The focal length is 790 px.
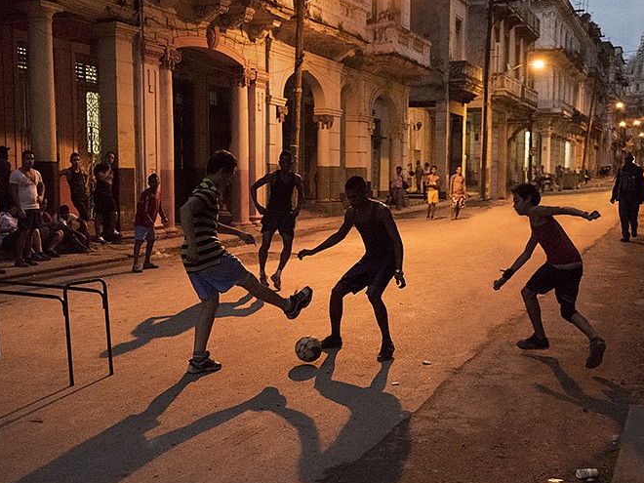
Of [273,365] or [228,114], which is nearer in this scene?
[273,365]

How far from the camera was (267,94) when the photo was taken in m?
21.9

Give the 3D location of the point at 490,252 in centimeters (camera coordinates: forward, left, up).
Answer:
(1506, -319, -21)

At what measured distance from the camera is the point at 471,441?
4.79m

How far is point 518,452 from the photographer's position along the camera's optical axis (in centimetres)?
464

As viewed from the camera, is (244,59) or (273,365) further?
(244,59)

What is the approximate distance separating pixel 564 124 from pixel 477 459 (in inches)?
2519

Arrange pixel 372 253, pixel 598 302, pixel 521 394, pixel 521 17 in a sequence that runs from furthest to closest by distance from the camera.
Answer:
pixel 521 17 > pixel 598 302 > pixel 372 253 > pixel 521 394

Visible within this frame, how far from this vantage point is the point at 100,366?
6424mm

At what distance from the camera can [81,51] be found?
58.8ft

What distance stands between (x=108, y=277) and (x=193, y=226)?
5909 millimetres

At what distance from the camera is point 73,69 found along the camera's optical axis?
17692 mm

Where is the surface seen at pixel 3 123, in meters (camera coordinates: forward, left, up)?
(15.97, 6.50, 2.41)

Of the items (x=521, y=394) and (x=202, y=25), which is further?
(x=202, y=25)

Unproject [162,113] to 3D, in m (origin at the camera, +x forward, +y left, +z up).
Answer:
(17.63, 3.57, 2.86)

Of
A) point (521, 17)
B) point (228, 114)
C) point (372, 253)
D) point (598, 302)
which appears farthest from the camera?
point (521, 17)

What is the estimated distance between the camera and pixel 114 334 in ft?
25.2

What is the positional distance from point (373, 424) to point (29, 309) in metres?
5.40

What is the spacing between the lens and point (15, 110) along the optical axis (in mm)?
16219

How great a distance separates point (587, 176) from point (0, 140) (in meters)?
64.5

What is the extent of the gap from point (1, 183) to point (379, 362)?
943cm

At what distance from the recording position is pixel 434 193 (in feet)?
79.2

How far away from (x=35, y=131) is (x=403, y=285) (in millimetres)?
10077
